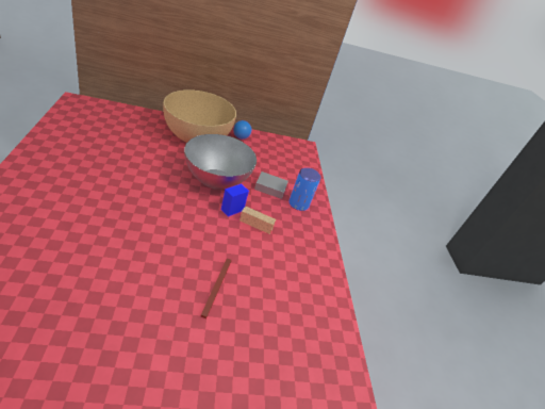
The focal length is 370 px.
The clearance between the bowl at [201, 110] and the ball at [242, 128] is 0.02 m.
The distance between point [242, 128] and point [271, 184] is 0.29 m.
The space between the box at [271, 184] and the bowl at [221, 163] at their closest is 0.04 m.
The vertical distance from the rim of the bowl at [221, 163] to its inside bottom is 0.09 m.
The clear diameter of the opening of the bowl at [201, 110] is 0.23 m.
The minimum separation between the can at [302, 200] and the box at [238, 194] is 0.15 m.
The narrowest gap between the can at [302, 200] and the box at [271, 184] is 0.02 m.
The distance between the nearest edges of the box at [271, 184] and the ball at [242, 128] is 0.21 m.
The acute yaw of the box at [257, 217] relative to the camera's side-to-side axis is 20 deg.
